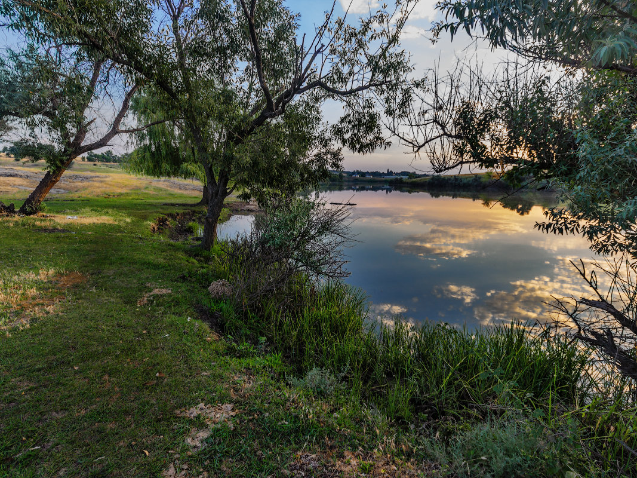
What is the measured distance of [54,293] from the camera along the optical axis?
6353mm

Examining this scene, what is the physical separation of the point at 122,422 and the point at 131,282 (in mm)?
5216

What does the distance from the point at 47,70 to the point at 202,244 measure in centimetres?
713

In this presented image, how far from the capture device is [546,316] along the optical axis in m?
9.36

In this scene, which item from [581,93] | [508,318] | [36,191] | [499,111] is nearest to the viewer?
[581,93]

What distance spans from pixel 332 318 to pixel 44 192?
18221mm

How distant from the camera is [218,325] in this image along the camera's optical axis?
6.33m

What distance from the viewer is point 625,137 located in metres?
3.26

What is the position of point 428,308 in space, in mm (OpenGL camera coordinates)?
(3963, -2487, -9866)

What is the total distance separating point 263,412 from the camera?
12.1 ft

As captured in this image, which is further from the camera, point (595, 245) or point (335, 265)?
point (335, 265)

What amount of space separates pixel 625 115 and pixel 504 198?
6.75ft

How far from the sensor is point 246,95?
10.6 meters

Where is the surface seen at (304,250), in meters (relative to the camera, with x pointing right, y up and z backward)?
(-0.40, -0.33, -7.70)

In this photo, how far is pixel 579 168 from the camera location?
14.2 ft

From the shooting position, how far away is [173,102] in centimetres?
853

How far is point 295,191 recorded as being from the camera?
10687mm

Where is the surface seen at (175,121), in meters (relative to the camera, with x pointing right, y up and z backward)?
(-5.35, 4.40, -10.35)

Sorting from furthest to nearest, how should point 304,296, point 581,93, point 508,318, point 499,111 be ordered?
1. point 508,318
2. point 304,296
3. point 499,111
4. point 581,93

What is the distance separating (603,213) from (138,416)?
6.69 meters

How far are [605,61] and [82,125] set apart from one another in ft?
58.0

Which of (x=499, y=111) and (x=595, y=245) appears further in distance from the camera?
(x=499, y=111)

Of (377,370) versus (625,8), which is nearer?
(625,8)
